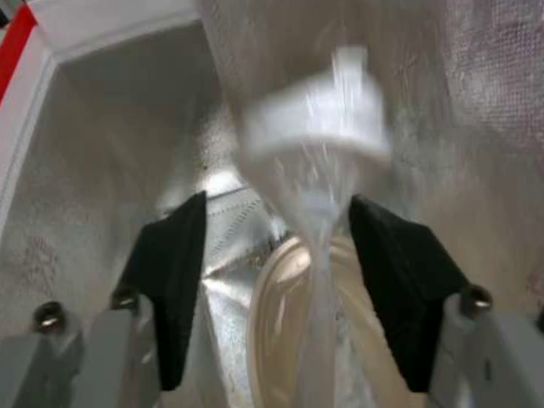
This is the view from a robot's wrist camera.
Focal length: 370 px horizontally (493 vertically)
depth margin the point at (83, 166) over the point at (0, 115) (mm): 54
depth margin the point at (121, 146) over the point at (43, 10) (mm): 63
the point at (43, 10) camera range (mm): 217
